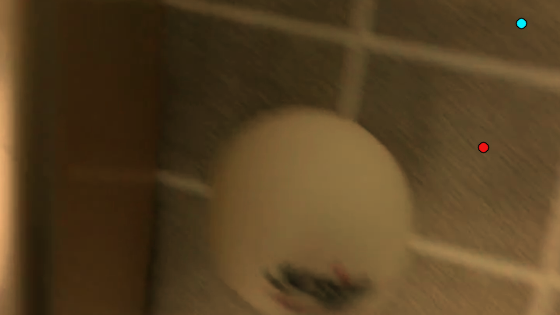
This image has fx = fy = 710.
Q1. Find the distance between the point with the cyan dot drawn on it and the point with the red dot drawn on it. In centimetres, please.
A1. ~2.7 centimeters

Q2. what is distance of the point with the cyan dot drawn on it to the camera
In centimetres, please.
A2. ~14.5 centimeters

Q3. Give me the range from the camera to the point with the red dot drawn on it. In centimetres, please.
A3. ~15.0 centimeters

